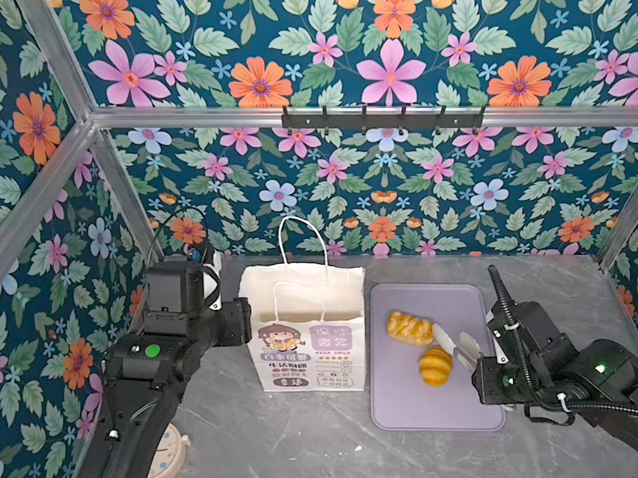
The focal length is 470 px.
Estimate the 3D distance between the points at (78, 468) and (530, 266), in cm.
108.7
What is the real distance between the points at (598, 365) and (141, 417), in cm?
46.6
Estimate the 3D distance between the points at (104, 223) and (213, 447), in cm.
55.7
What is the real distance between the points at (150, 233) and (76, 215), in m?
0.251
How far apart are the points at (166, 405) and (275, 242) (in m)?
0.787
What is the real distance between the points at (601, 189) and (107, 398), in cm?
109.8
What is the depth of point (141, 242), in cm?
120.1
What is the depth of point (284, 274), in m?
0.858
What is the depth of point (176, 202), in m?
1.140
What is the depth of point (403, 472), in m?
0.889
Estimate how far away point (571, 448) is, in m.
0.914
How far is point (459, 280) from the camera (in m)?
1.184
